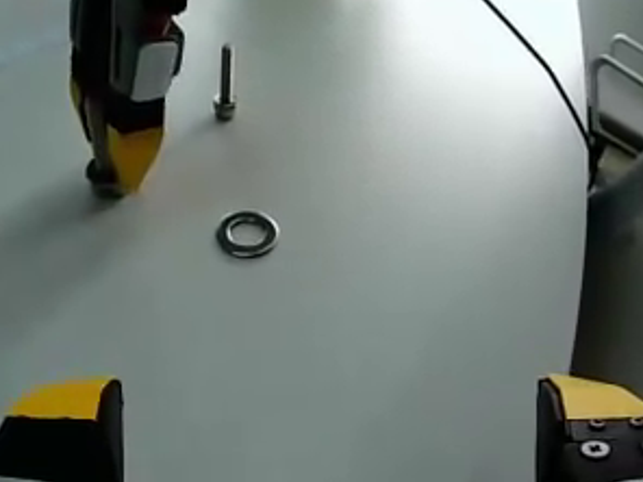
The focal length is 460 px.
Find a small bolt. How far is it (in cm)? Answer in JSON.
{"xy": [227, 105], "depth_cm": 36.2}
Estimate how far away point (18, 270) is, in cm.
21.7
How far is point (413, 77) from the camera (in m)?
0.48
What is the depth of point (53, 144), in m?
0.31
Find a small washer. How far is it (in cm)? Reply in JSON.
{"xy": [250, 218], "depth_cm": 27.7}
